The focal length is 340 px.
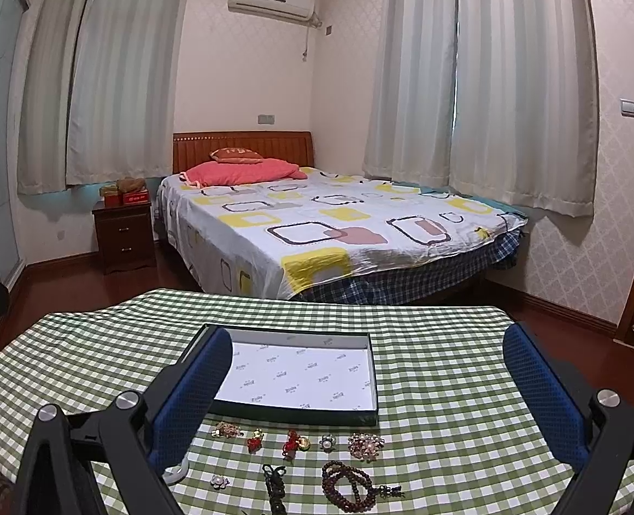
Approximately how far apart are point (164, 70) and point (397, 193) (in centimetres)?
208.4

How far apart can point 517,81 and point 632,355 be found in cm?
161.8

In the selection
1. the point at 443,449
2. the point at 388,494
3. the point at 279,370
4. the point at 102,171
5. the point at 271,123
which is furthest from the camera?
the point at 271,123

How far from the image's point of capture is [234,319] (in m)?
0.776

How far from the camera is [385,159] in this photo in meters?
2.390

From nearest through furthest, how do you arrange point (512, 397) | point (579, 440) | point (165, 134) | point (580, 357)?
1. point (579, 440)
2. point (512, 397)
3. point (580, 357)
4. point (165, 134)

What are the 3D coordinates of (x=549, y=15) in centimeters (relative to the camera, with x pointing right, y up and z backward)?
(120.1, 130.9, -111.7)

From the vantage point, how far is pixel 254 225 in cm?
122.2

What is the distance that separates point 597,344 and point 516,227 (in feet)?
2.621

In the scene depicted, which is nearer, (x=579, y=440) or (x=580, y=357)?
(x=579, y=440)

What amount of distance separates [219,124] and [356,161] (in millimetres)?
1279

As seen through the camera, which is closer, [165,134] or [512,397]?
[512,397]

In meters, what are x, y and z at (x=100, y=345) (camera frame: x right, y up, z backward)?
(-0.473, -0.195, -0.598)

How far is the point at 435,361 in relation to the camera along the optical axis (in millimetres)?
586

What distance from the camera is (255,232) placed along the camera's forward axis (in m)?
1.137

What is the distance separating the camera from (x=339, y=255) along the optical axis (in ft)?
3.191

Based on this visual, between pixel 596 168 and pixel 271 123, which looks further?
pixel 271 123

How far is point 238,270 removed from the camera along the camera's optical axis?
1.126 meters

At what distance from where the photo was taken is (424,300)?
1282 millimetres

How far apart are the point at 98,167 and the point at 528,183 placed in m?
2.938

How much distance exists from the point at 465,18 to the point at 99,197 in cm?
294.9

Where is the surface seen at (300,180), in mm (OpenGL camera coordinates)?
(-136, 592, -2560)

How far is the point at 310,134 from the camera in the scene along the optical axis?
3237 millimetres
